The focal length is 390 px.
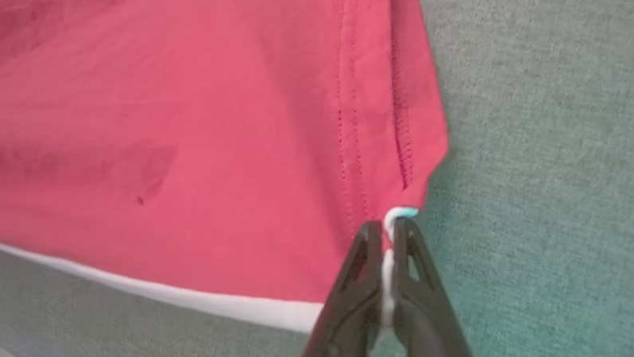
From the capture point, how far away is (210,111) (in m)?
0.173

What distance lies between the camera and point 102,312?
0.200 metres

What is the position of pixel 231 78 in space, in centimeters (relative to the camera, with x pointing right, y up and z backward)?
(-3.3, 4.0, -16.8)

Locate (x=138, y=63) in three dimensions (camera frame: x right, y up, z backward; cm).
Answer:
(-7.9, 5.2, -19.4)

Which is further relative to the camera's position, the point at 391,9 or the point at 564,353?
the point at 391,9

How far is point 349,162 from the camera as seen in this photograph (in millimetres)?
141

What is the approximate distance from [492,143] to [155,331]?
0.165 meters

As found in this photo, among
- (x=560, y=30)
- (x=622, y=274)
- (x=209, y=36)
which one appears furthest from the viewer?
(x=209, y=36)

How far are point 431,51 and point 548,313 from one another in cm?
10.1

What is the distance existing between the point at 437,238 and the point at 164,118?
0.128 meters

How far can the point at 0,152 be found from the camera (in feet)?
0.679

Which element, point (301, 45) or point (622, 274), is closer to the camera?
point (622, 274)

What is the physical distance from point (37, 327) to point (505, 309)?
0.235 m

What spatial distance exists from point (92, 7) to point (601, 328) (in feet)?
0.840

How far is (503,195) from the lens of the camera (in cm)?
12.5

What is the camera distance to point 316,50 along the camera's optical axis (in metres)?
0.156

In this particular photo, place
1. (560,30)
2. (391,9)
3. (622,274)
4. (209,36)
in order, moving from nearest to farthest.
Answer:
(622,274), (560,30), (391,9), (209,36)

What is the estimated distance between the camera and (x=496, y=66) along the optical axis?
134 mm

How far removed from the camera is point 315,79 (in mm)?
153

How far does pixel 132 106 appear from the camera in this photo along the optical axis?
0.191 metres

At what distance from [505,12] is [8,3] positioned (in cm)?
23.9

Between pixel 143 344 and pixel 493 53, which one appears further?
pixel 143 344

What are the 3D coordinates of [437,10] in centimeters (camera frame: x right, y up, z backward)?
(4.6, 6.4, -14.8)
